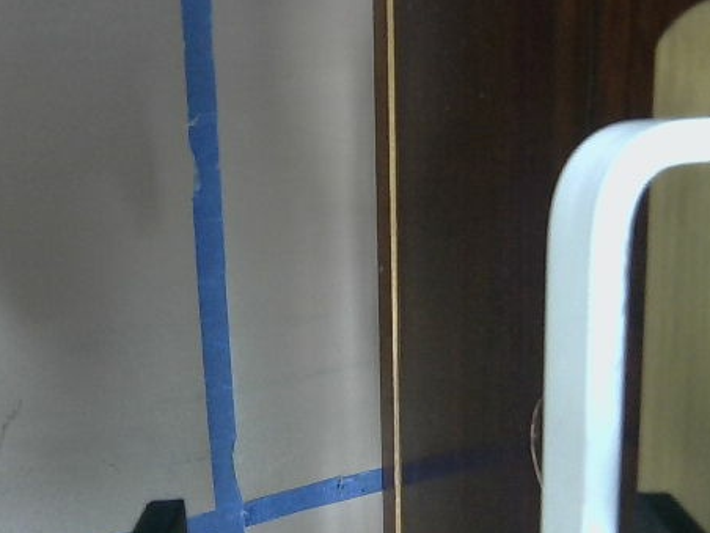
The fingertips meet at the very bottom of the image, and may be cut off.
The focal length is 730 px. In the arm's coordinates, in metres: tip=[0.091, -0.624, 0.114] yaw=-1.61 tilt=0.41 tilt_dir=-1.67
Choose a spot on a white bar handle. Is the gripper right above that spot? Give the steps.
White bar handle: at (603, 181)
Going straight down, the gripper lands at: (255, 369)
Error right in the image ≈ 0.016 m
Error up in the image ≈ 0.074 m
Image right, in the arm's axes = (cos(yaw), sin(yaw)) = (cos(-1.61), sin(-1.61)) = (-0.039, -0.999)
Image up, in the arm's axes = (-sin(yaw), cos(yaw)) = (0.999, -0.039)
Move = error right × image right + error up × image up = 0.016 × (-0.039, -0.999) + 0.074 × (0.999, -0.039) = (0.073, -0.019) m
Target = tip + move = (0.091, -0.624) + (0.073, -0.019) = (0.164, -0.643) m
Length of the move = √(0.073² + (-0.019)²) = 0.075 m
Lined up (within 0.02 m)? 0.075 ≥ 0.02, so no
